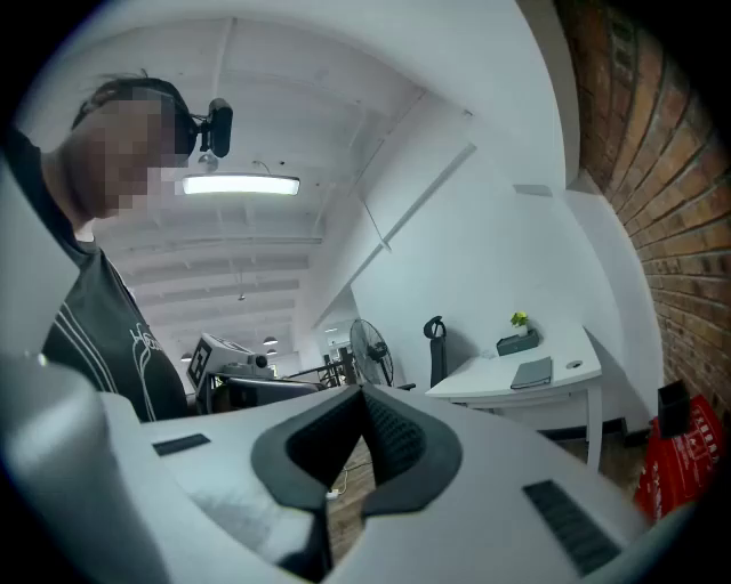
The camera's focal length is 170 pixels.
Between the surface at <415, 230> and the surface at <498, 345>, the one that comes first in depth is the surface at <498, 345>.
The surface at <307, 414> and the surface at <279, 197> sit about 2.96 m from each other.
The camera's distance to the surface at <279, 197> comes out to 2.26 m.
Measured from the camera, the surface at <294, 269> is 3.90 m away.
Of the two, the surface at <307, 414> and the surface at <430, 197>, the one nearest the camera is the surface at <307, 414>.
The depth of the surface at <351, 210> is 2.30 m.
